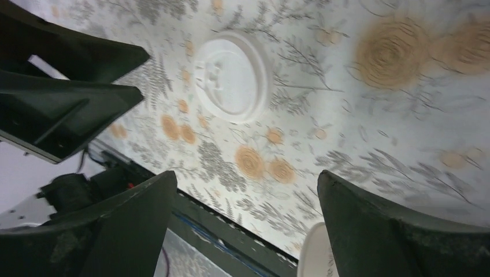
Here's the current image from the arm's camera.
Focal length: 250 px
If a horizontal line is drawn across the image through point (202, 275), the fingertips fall above it.
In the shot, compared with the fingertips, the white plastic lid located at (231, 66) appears higher.
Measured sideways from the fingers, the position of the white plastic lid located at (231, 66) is 13 mm left.
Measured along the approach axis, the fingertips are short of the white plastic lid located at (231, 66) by 118 mm.
